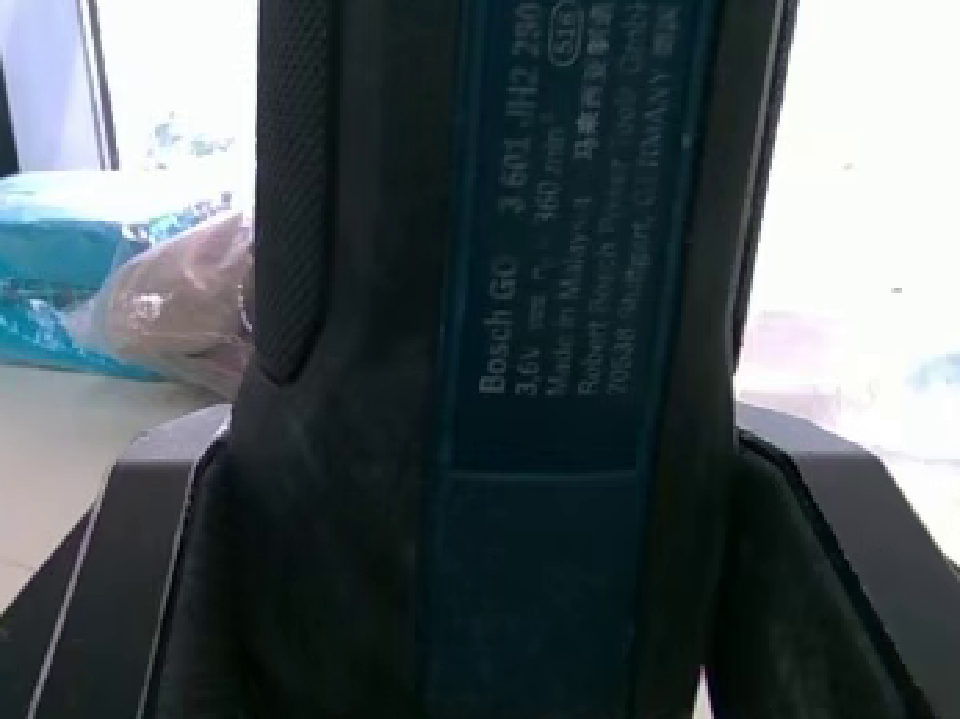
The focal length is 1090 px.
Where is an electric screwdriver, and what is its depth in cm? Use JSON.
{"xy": [513, 156], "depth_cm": 6.2}
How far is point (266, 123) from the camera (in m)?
0.069
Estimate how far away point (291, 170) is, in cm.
6.8
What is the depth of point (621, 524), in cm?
7.1
